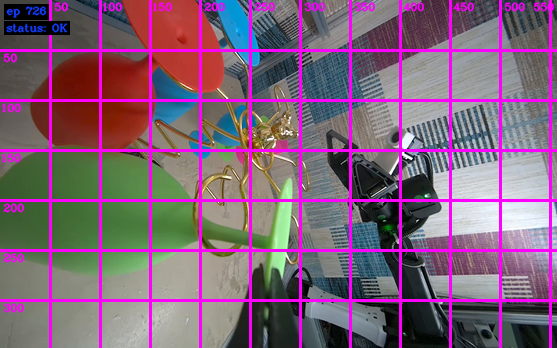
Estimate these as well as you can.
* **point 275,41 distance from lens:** 73.9 cm
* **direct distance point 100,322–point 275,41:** 84.9 cm
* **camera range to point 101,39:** 38.9 cm
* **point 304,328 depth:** 75.0 cm
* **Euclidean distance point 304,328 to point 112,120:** 89.1 cm
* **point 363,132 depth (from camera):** 71.6 cm
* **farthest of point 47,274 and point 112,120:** point 47,274
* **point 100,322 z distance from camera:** 28.8 cm
